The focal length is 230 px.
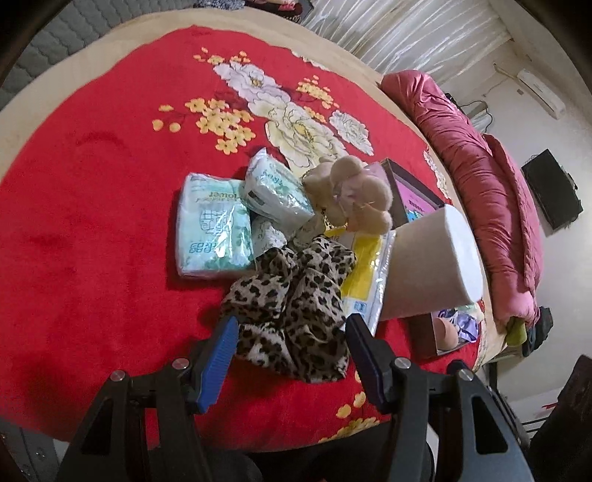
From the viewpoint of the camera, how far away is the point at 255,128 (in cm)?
25.9

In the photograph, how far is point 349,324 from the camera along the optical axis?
10.6cm

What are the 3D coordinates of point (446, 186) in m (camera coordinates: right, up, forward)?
(0.514, 0.196, 0.641)

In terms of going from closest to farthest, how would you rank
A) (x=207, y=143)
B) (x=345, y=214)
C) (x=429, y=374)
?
(x=429, y=374), (x=345, y=214), (x=207, y=143)

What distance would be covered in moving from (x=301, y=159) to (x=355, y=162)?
0.393ft

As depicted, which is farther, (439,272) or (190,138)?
(190,138)

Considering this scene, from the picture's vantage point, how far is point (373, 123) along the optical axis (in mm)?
494

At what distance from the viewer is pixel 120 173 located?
0.144 m

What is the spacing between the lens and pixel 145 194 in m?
0.150

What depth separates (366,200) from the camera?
0.165 m

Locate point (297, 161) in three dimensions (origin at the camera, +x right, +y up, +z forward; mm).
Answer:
(2, 98, 267)

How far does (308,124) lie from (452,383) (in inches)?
14.53

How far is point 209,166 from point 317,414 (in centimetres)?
24.2

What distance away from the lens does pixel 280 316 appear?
5.01 inches

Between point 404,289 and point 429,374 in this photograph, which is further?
point 404,289

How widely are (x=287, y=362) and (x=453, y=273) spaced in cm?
12.5

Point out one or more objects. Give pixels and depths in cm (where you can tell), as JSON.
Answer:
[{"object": "white paper roll", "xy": [430, 259], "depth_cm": 14.7}, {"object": "yellow packet", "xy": [365, 271], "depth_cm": 15.6}, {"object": "red flowered blanket", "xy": [91, 222]}, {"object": "leopard-print cloth", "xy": [292, 308], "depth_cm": 12.7}, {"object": "beige plush toy", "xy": [355, 192], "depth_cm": 17.0}]

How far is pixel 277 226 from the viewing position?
0.586 feet
